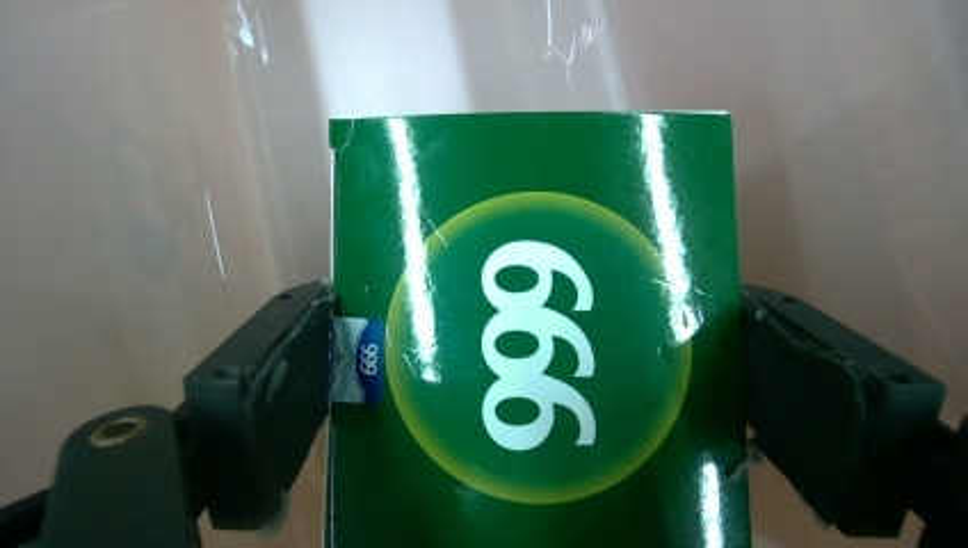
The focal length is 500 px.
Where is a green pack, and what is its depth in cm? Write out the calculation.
Pixel: (539, 428)
Edge pixels: (334, 329), (736, 329)
Apparent span = 736 - 334 = 402 px
Real span ~ 7.2 cm
Depth = focal length * real span / apparent span = 500 * 7.2 / 402 = 9.0 cm
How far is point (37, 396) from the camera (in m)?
0.187
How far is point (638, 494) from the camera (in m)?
0.085
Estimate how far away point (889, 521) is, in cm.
6.4
